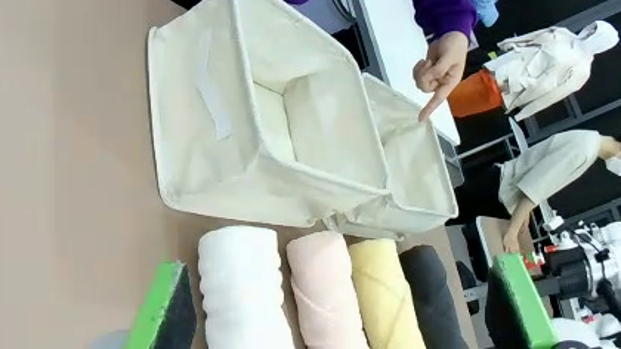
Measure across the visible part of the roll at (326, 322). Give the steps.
True size ≈ 7.4 cm
Endpoints: (300, 329), (360, 315)
Size in pixels = √((360 − 300)² + (329 − 315)²) = 62 px
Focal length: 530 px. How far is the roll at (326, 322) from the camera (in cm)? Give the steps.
Depth = focal length × true size ÷ size in pixels = 530 × 7.4 ÷ 62 = 63.3 cm
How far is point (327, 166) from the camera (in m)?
0.740
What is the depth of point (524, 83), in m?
3.045
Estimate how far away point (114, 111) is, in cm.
50.1
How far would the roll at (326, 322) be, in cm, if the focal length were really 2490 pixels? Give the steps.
Depth = focal length × true size ÷ size in pixels = 2490 × 7.4 ÷ 62 = 297.2 cm
